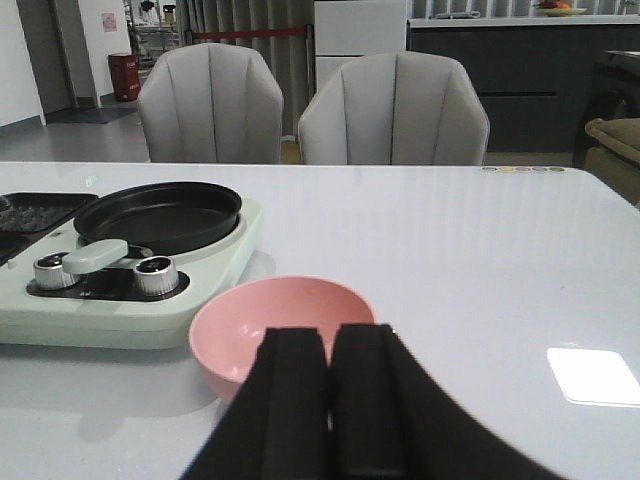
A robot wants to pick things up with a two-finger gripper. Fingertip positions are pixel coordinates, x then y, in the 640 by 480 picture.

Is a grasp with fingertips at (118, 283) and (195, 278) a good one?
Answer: Yes

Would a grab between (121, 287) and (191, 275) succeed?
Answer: Yes

